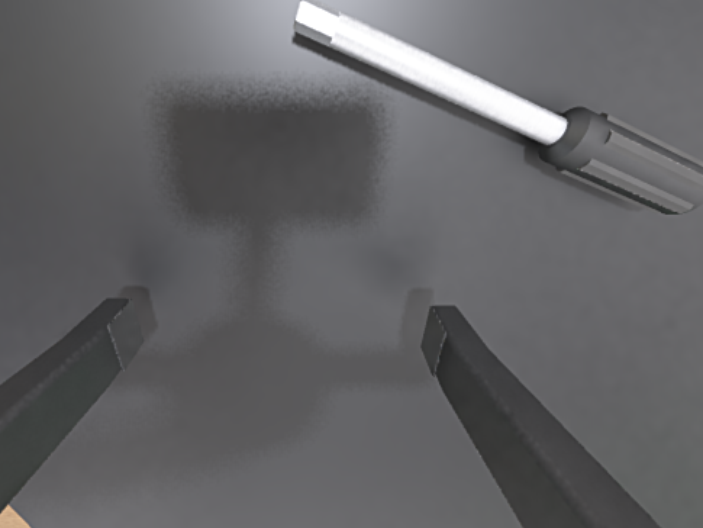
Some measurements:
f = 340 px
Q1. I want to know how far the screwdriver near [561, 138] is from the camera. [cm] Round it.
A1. 11cm from the camera.

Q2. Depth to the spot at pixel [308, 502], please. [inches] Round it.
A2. The spot at pixel [308, 502] sits about 8in away.

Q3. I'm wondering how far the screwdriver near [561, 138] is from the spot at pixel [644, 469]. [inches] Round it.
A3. The distance is about 10in.

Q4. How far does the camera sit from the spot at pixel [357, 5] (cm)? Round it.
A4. Roughly 9cm from the viewpoint.

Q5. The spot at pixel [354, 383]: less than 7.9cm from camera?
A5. no

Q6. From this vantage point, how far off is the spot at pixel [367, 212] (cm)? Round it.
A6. 12cm or so.

